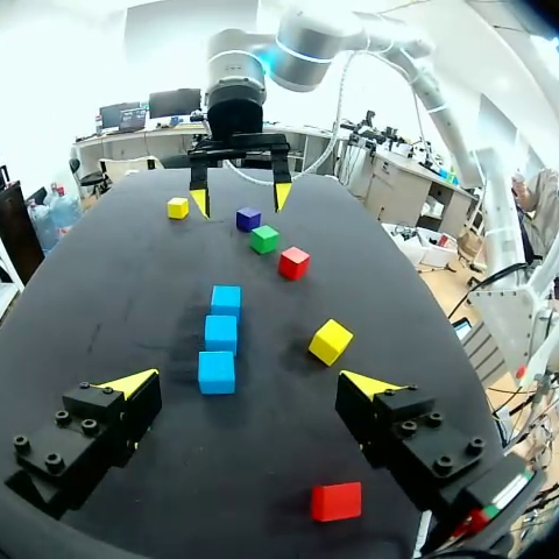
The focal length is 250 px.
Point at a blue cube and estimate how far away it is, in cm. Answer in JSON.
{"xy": [217, 379], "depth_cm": 19.3}
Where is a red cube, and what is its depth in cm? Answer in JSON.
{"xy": [295, 261], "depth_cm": 31.8}
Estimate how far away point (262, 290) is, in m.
0.317
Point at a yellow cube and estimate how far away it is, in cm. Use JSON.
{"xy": [331, 340], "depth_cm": 22.7}
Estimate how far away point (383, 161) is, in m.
1.653
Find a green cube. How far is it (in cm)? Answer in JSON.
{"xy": [266, 238], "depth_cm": 35.8}
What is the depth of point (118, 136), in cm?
194.5
